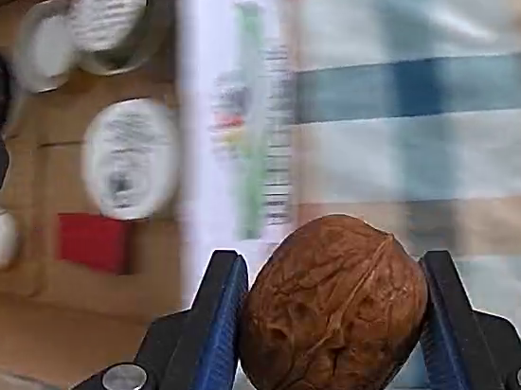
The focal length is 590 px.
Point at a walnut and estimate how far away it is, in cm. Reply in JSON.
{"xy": [331, 317], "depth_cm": 10.1}
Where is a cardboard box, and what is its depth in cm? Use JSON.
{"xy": [51, 322], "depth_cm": 34.2}
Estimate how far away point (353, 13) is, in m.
0.31
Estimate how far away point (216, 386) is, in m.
0.09
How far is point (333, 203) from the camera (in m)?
0.31
